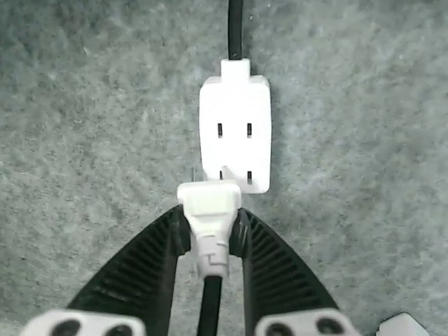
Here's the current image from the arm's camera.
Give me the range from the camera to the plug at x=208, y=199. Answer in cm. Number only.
12.3
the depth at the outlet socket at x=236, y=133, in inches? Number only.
5.1
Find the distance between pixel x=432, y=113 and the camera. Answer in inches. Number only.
5.4
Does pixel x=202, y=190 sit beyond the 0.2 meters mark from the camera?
No
